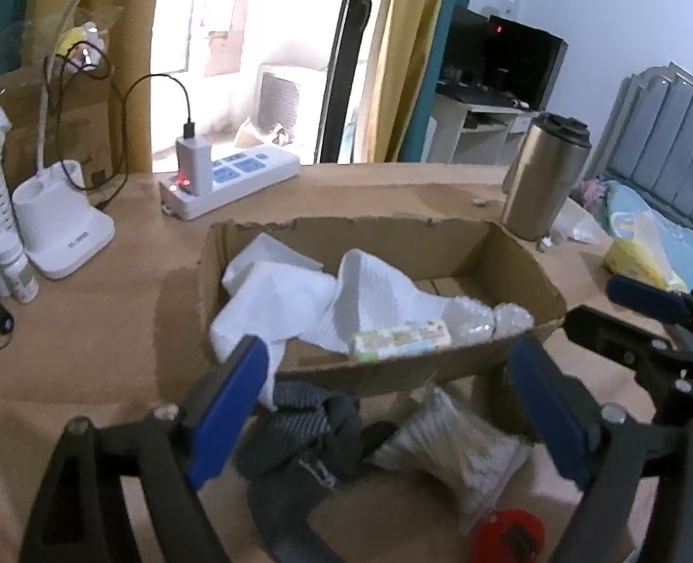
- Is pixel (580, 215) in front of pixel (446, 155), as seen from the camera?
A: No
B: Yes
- B
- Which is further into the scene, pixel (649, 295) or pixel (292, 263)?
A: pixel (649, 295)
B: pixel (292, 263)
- B
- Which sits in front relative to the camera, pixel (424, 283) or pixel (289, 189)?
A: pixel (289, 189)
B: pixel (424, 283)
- B
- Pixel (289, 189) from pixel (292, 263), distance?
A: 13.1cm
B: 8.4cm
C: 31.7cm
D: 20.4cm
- D
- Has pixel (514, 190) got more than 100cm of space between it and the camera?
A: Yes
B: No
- B
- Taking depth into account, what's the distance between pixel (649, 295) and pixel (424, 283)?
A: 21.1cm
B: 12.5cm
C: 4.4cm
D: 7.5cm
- A
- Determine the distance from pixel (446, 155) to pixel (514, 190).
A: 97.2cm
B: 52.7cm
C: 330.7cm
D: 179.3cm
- A
